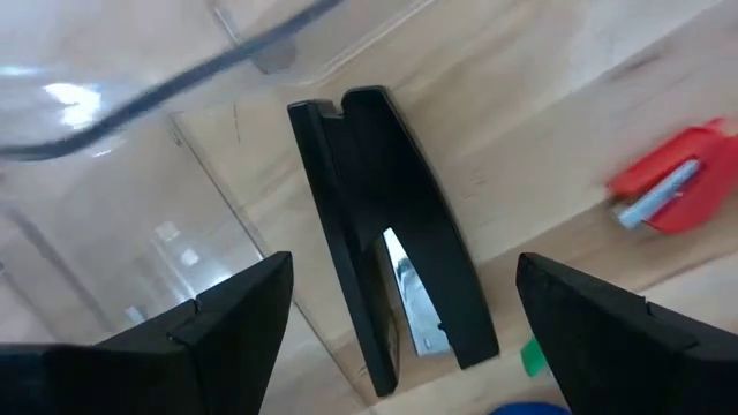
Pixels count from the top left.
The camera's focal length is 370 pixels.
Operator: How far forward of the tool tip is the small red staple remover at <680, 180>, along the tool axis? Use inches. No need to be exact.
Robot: 1 in
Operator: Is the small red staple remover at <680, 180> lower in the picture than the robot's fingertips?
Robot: No
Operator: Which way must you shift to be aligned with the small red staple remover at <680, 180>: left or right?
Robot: Right
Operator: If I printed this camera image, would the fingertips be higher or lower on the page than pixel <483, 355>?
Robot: Higher
